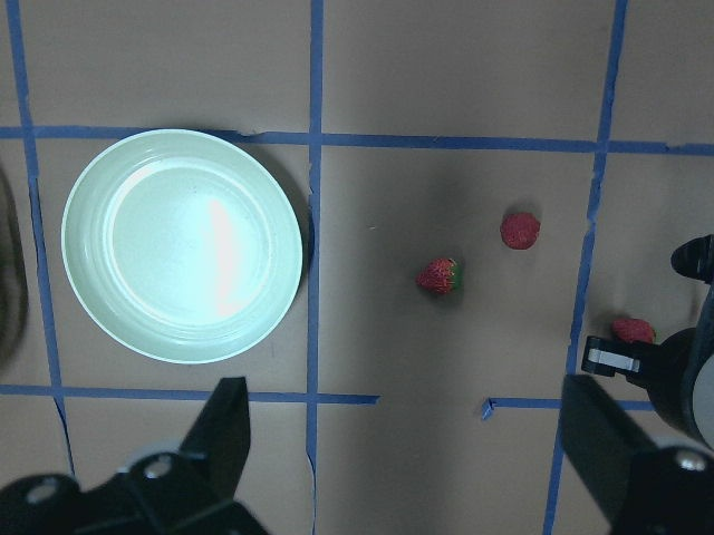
1. Compared with the spot now at the image centre, does the plate at column 182, row 244 slip out of the picture later or earlier when the camera turns left?
later
2. If the plate at column 182, row 244 were pushed directly away from the centre of the photo, which way would it move in the image, right or left?
left
